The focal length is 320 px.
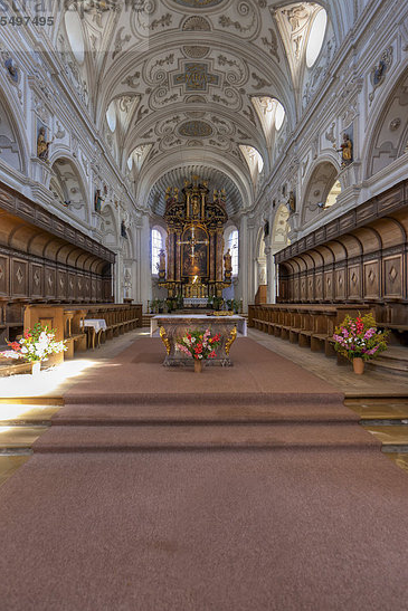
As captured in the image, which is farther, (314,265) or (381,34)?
(314,265)

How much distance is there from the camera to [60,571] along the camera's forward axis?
1.67 metres

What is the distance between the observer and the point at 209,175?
79.3 ft

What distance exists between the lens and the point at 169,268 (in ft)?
71.9

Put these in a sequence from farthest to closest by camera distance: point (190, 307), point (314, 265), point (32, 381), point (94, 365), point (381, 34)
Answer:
point (190, 307), point (314, 265), point (381, 34), point (94, 365), point (32, 381)

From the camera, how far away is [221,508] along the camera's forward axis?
2172 mm

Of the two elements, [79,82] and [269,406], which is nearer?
[269,406]

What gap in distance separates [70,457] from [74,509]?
754 mm

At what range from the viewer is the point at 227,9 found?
11577 mm

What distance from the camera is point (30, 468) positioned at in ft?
8.66

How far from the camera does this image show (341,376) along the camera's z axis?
180 inches

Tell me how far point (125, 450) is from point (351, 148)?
890 cm

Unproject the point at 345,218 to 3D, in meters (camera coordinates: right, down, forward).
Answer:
(3.57, -2.19, 7.97)

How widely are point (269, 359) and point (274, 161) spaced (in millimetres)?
12952

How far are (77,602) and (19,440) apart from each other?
6.24ft

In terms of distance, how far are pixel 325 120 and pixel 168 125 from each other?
11.2 m

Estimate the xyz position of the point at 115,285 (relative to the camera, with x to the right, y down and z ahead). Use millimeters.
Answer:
(-4426, -1009, 15917)

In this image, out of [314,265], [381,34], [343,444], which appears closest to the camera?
[343,444]

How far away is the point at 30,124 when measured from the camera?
8.09 m

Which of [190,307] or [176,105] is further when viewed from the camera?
[190,307]

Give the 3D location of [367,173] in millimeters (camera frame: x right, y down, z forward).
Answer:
(4044, -3268, 7860)

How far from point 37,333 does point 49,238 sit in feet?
14.8

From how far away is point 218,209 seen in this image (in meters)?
23.0
